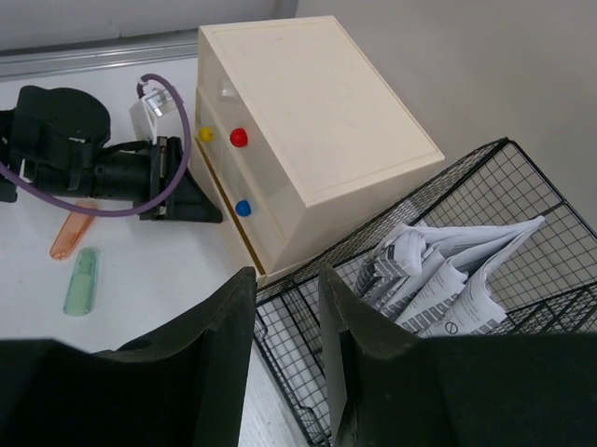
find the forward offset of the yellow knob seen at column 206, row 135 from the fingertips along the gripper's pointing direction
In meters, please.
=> 0.295 m along the approach axis.
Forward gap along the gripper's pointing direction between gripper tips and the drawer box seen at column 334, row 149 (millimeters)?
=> The drawer box seen at column 334, row 149 is 188 mm ahead.
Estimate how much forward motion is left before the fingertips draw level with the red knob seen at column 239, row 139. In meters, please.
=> 0.215 m or so.
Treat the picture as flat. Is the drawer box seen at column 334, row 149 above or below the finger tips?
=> The drawer box seen at column 334, row 149 appears above the finger tips in the picture.
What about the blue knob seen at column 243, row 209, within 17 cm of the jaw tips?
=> no
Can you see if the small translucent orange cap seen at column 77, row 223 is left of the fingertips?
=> yes
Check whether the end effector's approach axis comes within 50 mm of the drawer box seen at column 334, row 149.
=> no
